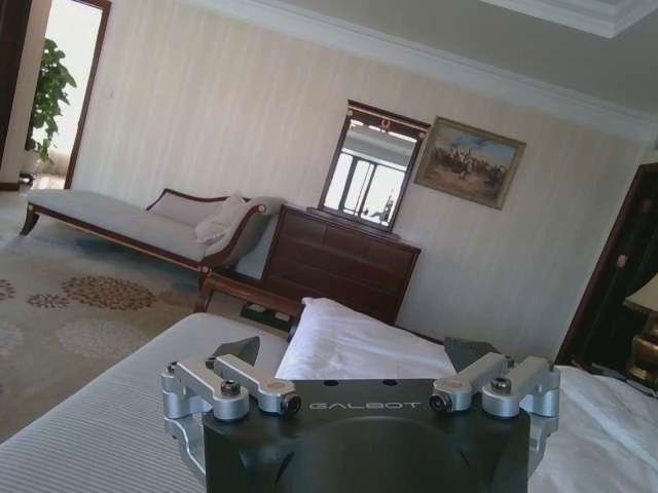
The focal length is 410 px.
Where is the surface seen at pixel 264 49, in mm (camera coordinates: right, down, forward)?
(-590, -1790, 3574)

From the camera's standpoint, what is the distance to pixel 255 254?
3735 millimetres

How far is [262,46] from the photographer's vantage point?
3.571 meters

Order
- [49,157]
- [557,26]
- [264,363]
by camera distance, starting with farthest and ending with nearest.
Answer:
[49,157] → [557,26] → [264,363]

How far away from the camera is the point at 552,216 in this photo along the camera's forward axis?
3541 millimetres

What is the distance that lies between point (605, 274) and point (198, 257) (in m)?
3.383

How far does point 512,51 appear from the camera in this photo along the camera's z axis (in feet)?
9.839

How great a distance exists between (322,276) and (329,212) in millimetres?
670

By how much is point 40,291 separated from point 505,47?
3.539 meters

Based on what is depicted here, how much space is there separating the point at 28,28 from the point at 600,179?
5.442m

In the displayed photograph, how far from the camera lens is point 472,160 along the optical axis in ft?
11.577

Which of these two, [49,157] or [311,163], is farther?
[49,157]

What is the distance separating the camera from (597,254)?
11.640 feet

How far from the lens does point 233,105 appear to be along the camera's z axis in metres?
3.657

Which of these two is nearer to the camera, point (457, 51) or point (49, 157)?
point (457, 51)

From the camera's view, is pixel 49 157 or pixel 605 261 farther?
pixel 49 157

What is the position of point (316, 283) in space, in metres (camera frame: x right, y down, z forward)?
(-0.123, 0.263, 3.306)

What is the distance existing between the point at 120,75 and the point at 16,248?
1.818 m

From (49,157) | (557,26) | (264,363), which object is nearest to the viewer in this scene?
(264,363)

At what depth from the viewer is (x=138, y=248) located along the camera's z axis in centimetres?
312.5

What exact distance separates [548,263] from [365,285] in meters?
1.695

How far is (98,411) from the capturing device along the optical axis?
95.5 cm

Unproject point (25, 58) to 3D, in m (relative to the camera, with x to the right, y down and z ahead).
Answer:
(-2.987, -1.892, 3.928)
